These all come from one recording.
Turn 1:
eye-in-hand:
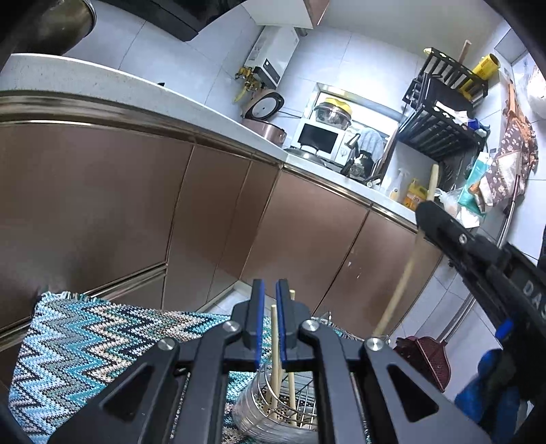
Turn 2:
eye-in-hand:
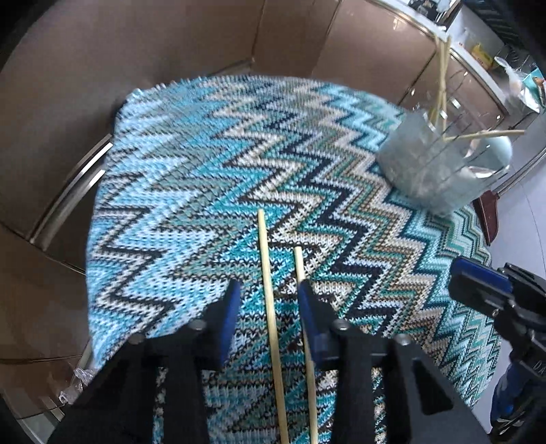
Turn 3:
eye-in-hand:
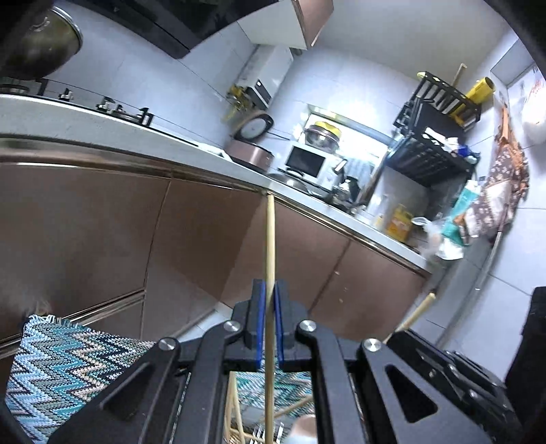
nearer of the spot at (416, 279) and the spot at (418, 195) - the spot at (416, 279)
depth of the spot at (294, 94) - 1422 millimetres
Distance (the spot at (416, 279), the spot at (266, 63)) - 1522 millimetres
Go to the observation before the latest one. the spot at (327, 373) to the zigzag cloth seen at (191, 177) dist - 194 millimetres
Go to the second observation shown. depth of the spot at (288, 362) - 127 millimetres
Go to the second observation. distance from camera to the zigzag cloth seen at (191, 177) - 168 millimetres
